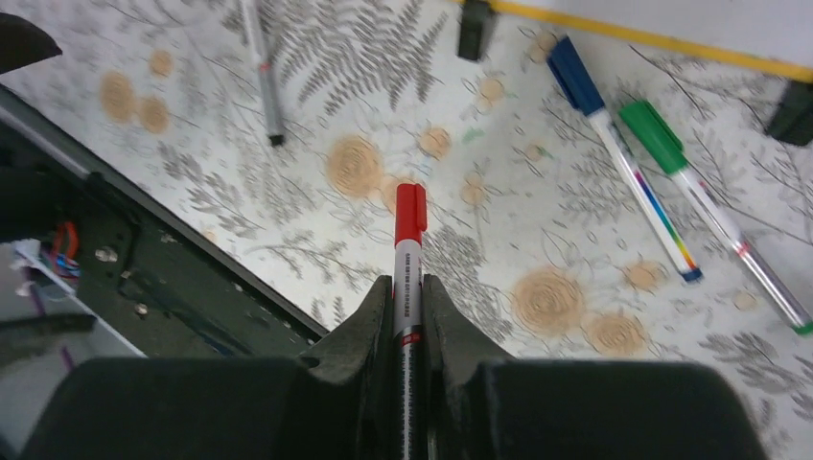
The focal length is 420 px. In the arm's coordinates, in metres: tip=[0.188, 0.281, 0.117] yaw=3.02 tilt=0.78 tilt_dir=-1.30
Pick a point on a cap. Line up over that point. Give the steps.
Cap: at (638, 115)
Spot straight below the gripper: (475, 236)
Offset right in the picture ≈ 0.084 m
Offset up in the picture ≈ 0.067 m
Picture right, in the arm's axes = (cos(yaw), sin(yaw)) = (cos(3.02), sin(3.02)) = (-0.993, 0.121)
Picture up, in the arm's axes = (-sin(yaw), cos(yaw)) = (-0.121, -0.993)
Move = offset right × picture right + offset up × picture up = 0.084 × (-0.993, 0.121) + 0.067 × (-0.121, -0.993) = (-0.092, -0.056) m
Goal = tip + move = (0.188, 0.281) + (-0.092, -0.056) = (0.096, 0.225) m
Length of the move = √((-0.092)² + (-0.056)²) = 0.108 m
Lined up already (within 0.02 m)? 0.108 ≥ 0.02, so no
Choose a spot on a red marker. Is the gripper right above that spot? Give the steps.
Red marker: at (410, 201)
Spot straight below the gripper: (475, 236)
Offset right in the picture ≈ -0.010 m
Offset up in the picture ≈ 0.027 m
Picture right, in the arm's axes = (cos(yaw), sin(yaw)) = (cos(3.02), sin(3.02)) = (-0.993, 0.121)
Picture up, in the arm's axes = (-sin(yaw), cos(yaw)) = (-0.121, -0.993)
Move = offset right × picture right + offset up × picture up = -0.010 × (-0.993, 0.121) + 0.027 × (-0.121, -0.993) = (0.007, -0.028) m
Goal = tip + move = (0.188, 0.281) + (0.007, -0.028) = (0.195, 0.253) m
Length of the move = √(0.007² + (-0.028)²) = 0.029 m
Lined up (within 0.02 m)? 0.029 ≥ 0.02, so no
